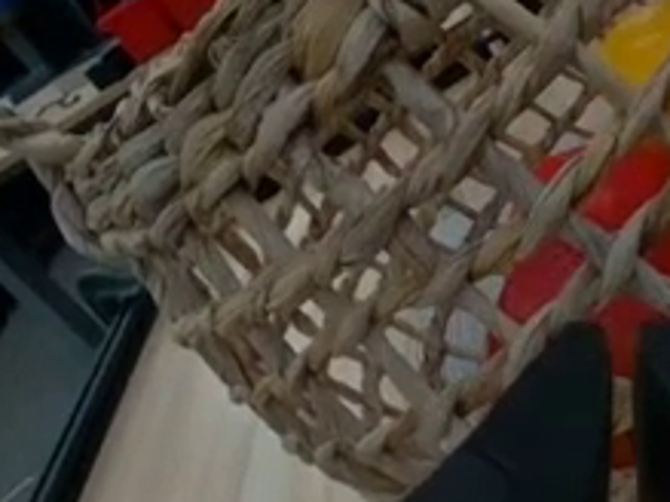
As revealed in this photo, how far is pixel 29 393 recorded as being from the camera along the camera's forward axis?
3.557 meters

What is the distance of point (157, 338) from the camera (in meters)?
0.752

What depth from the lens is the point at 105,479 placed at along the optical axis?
0.617 metres

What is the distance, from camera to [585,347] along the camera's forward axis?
9.3 cm
